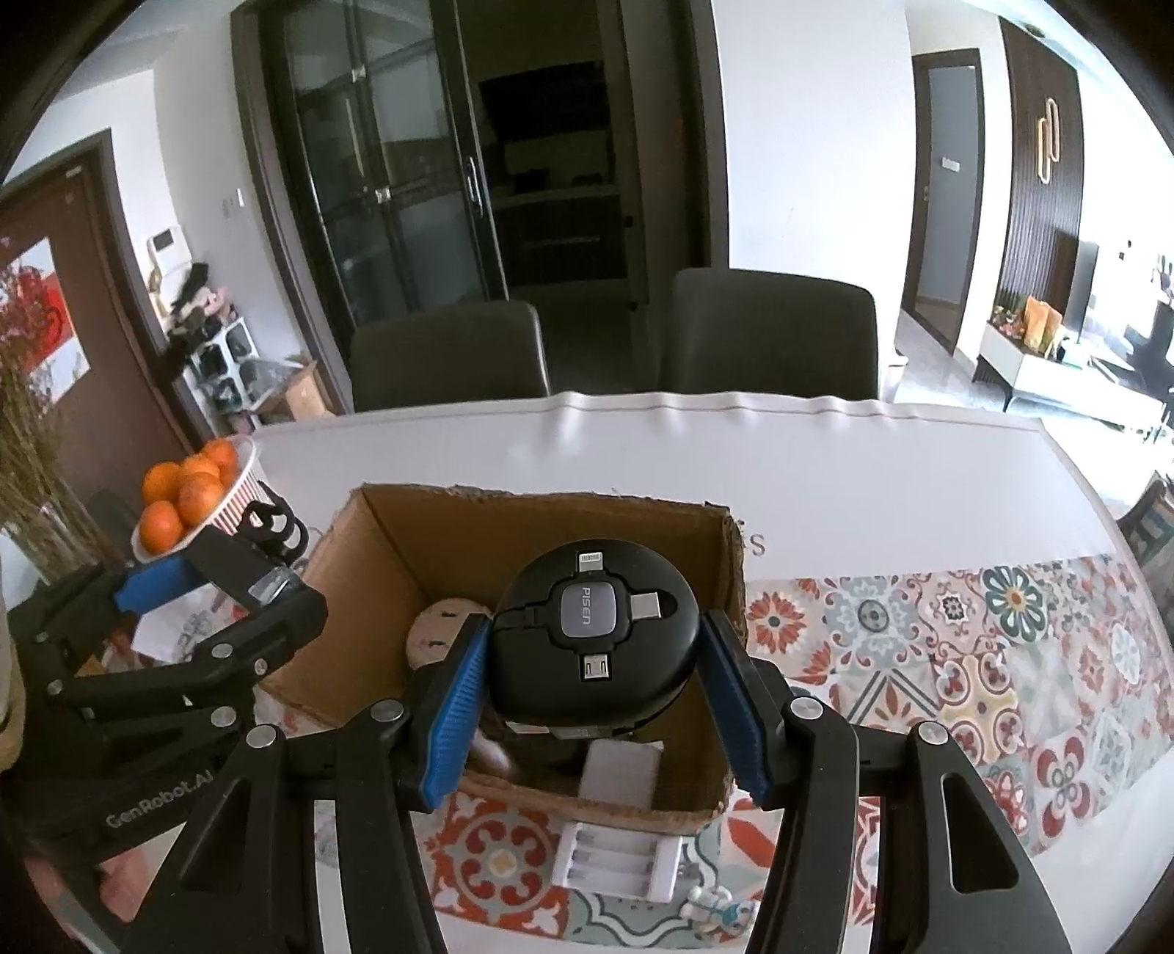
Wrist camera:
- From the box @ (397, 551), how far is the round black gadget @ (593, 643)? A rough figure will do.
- 251 mm.
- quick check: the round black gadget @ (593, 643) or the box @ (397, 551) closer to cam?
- The round black gadget.
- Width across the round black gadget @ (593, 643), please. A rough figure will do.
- 50 mm.
